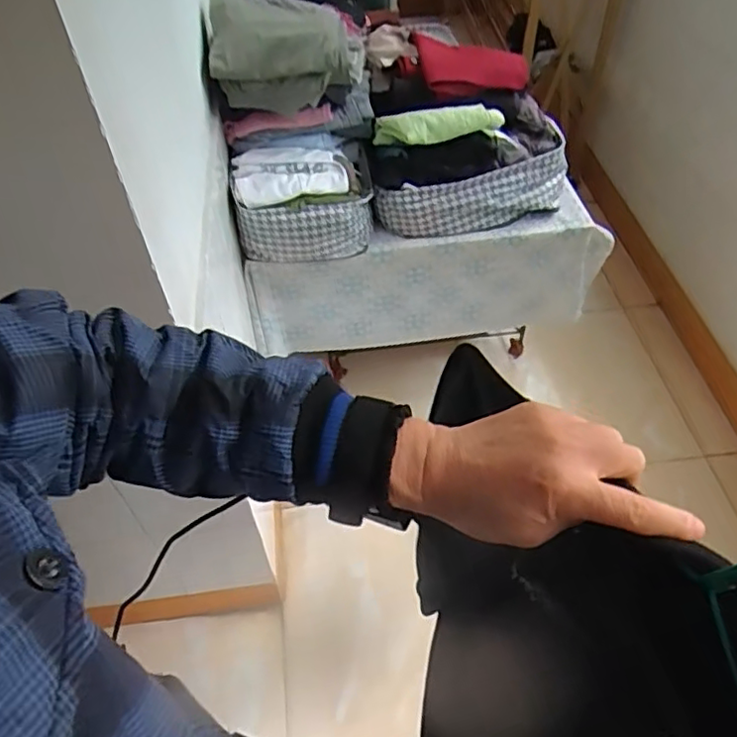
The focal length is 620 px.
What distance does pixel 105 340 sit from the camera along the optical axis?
0.368 meters

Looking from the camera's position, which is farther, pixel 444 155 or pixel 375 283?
pixel 375 283

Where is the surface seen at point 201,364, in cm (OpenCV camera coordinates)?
(-10.1, -0.3, 37.5)

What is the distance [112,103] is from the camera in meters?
1.081

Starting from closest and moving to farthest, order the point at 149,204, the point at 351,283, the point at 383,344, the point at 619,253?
the point at 149,204
the point at 351,283
the point at 383,344
the point at 619,253

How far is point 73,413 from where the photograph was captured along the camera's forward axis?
1.132 ft

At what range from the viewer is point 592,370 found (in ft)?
6.670

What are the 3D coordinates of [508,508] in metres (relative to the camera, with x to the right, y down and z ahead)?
(0.080, 0.080, 0.350)

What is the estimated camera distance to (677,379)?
204.5 cm

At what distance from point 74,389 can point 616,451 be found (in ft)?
1.022

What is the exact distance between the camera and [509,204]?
1422 mm

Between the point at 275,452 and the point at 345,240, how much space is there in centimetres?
102.8

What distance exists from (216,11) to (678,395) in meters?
1.732

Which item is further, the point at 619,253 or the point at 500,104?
the point at 619,253

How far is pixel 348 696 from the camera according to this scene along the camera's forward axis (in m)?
1.397

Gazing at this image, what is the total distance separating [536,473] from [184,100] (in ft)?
3.392

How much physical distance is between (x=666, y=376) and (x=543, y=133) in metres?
1.014

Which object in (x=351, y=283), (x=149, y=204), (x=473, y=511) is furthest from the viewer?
(x=351, y=283)

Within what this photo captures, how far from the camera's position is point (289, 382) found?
38.2cm

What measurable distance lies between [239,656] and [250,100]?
124.0 centimetres

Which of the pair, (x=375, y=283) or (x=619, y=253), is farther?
(x=619, y=253)

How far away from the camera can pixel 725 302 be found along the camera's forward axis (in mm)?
1895

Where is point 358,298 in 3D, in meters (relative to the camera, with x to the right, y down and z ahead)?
(-0.025, -0.168, 1.487)
